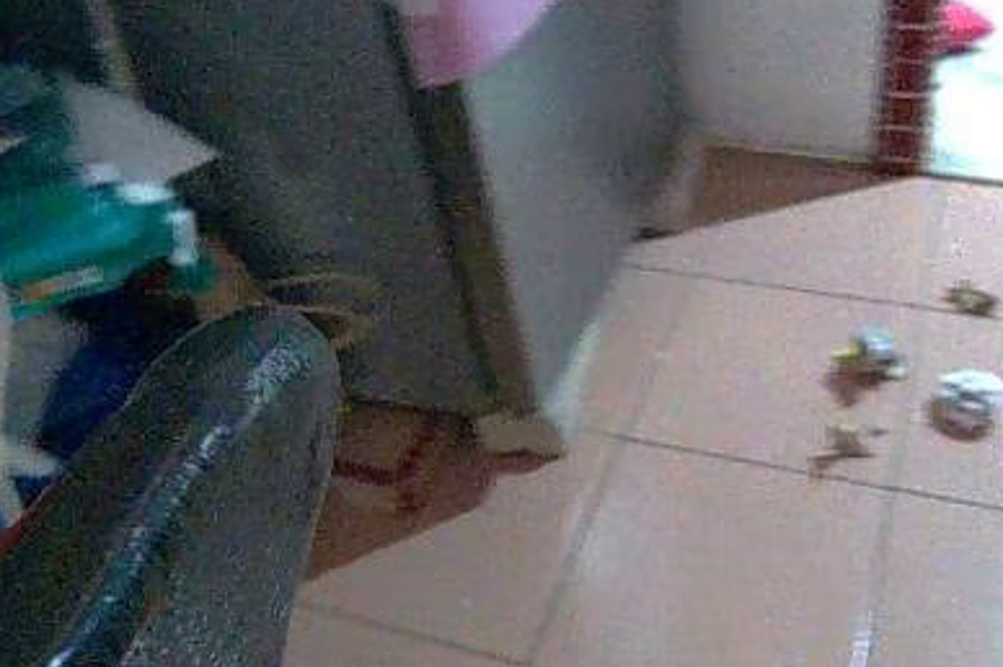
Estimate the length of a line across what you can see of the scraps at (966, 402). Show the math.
Actual size ≈ 7.4 cm
Edge pixels: (955, 438), (977, 372)
Size in the image = sqrt((977 - 955)^2 + (438 - 372)^2) = 70 px
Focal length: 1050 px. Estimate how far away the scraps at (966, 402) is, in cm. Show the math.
Depth = focal length * actual size / size in the image = 1050 * 7.4 / 70 = 111.0 cm
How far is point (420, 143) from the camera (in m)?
0.844
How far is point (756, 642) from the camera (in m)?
0.920
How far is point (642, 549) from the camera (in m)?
0.994
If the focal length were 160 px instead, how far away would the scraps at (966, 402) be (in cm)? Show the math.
Depth = focal length * actual size / size in the image = 160 * 7.4 / 70 = 16.9 cm
